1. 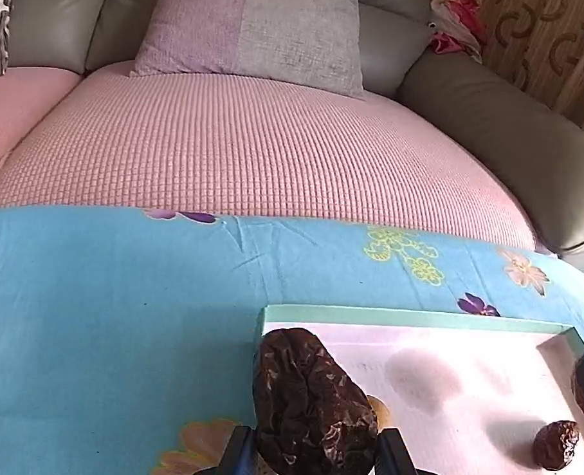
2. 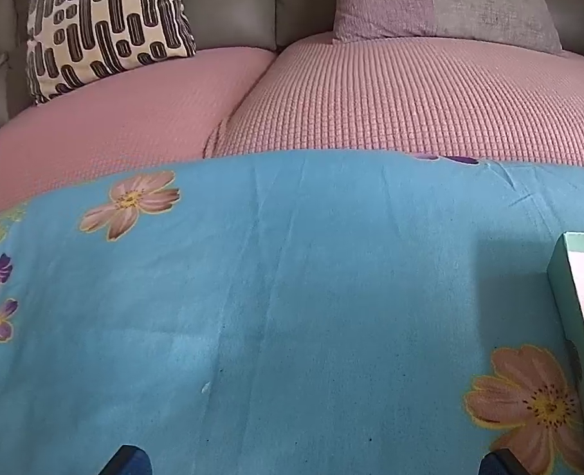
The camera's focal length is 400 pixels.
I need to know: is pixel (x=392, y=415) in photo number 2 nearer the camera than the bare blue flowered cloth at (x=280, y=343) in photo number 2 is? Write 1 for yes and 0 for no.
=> 1
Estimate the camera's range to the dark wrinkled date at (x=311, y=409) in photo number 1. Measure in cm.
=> 10.3
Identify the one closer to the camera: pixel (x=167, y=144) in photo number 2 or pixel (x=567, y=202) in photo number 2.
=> pixel (x=567, y=202) in photo number 2
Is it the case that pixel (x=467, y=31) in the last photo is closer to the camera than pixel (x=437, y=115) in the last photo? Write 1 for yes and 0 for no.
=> 0
